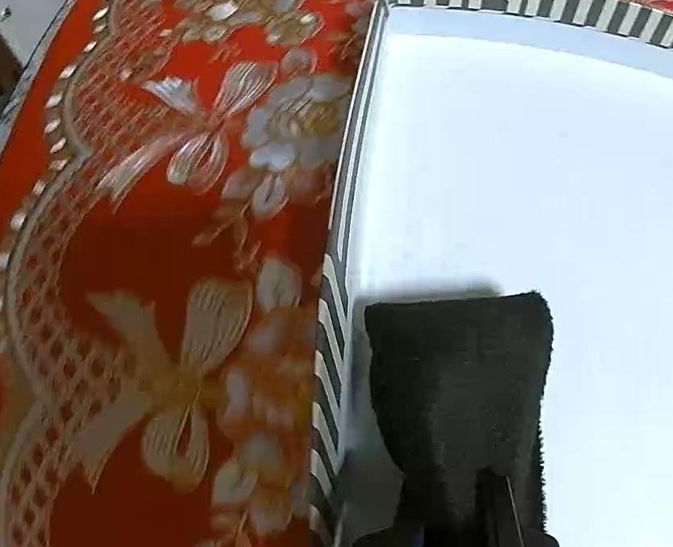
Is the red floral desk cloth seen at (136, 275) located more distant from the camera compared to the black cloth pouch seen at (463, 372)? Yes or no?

yes

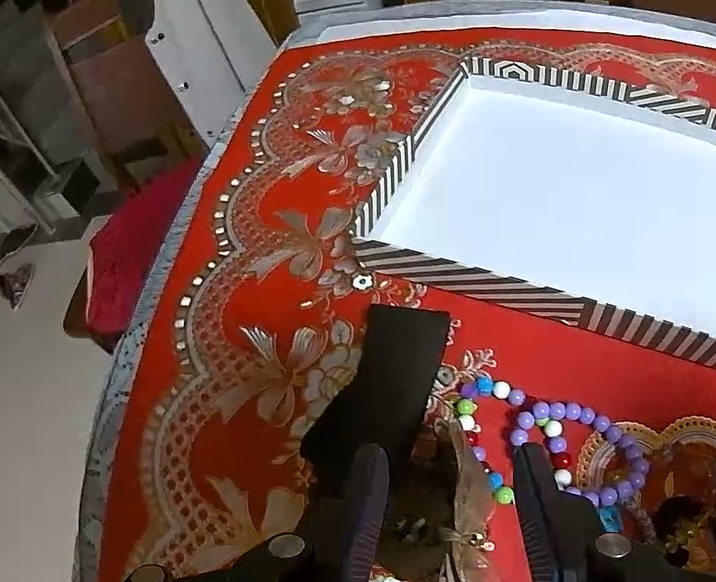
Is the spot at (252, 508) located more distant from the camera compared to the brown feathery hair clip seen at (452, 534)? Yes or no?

yes

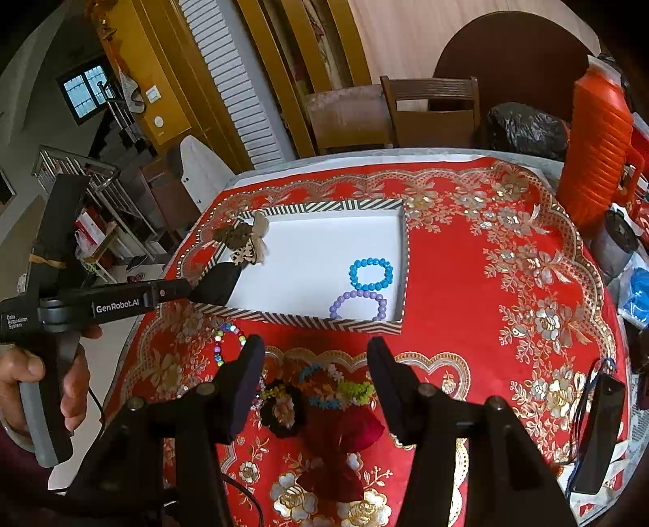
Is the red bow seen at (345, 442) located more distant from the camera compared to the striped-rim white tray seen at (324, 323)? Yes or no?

no

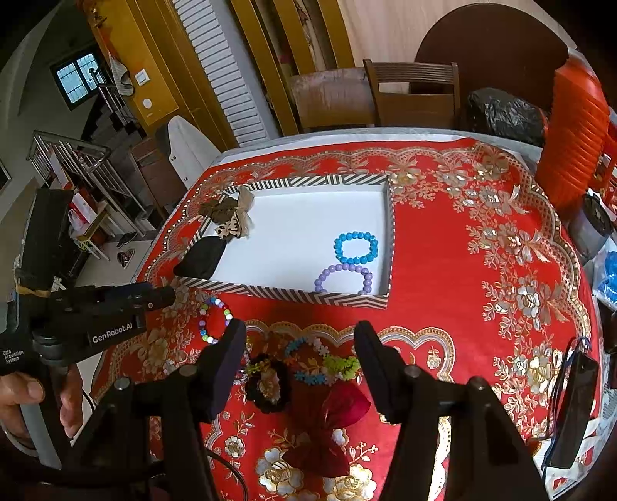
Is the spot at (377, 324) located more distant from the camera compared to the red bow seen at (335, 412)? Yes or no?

yes

